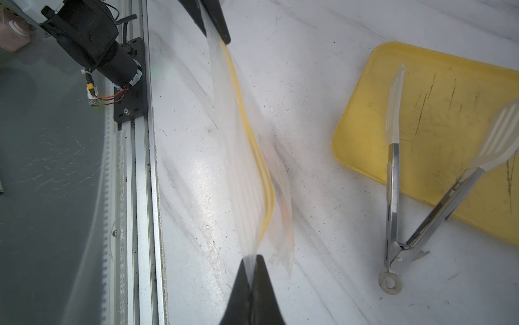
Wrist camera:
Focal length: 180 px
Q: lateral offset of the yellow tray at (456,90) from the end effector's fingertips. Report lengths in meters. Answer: Roughly 0.304m to the right for the yellow tray at (456,90).
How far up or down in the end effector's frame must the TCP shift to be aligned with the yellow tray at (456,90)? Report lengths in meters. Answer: The up/down offset of the yellow tray at (456,90) from the tool axis, in the gripper frame, is 0.056m up.
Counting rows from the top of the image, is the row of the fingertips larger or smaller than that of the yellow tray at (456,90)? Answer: The row number is larger for the fingertips.
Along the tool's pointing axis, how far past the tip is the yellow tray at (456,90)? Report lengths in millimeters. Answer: Close to 228mm.
